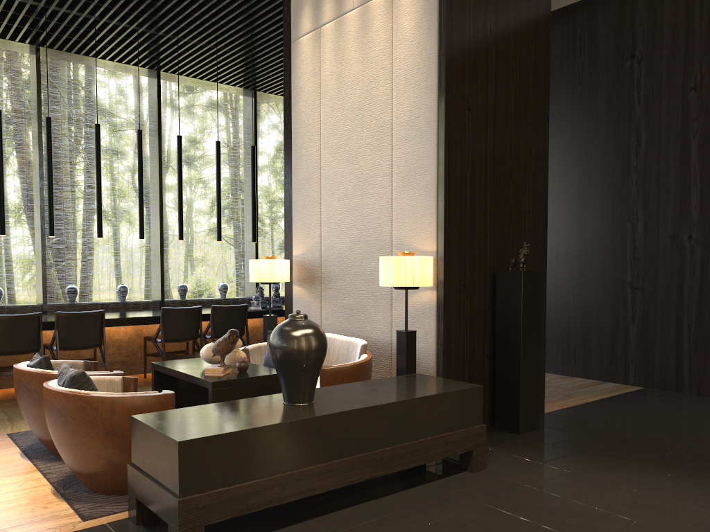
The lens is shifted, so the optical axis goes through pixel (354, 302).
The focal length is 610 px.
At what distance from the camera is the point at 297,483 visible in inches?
114

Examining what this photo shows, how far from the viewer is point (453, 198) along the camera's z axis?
14.5 ft

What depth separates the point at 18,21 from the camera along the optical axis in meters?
6.70

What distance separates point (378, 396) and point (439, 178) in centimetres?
179

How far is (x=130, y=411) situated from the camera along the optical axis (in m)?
3.22

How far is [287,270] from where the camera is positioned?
225 inches

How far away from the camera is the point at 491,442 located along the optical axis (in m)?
4.34

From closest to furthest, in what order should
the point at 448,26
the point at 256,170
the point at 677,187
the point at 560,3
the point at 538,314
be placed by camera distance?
1. the point at 448,26
2. the point at 538,314
3. the point at 677,187
4. the point at 560,3
5. the point at 256,170

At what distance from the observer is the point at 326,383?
14.0 feet

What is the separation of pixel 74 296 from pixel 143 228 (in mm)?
1556

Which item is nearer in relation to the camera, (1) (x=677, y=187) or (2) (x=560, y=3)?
(1) (x=677, y=187)

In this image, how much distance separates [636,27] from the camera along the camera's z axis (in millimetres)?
6285

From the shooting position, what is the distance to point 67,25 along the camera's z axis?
22.8 feet

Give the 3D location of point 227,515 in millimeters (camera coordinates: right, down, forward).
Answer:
(-553, 925, 2667)

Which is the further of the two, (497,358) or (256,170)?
(256,170)

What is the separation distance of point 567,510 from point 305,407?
4.69ft

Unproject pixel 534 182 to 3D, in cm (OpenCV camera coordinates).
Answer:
(147, -98, 501)

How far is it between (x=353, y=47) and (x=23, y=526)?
4175mm

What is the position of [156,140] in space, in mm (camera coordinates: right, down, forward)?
(-2740, -2228, 8465)

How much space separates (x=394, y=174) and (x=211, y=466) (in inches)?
114

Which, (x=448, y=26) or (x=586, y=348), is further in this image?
(x=586, y=348)

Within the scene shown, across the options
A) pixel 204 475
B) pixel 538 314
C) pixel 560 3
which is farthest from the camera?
pixel 560 3

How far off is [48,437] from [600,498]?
3.35 meters
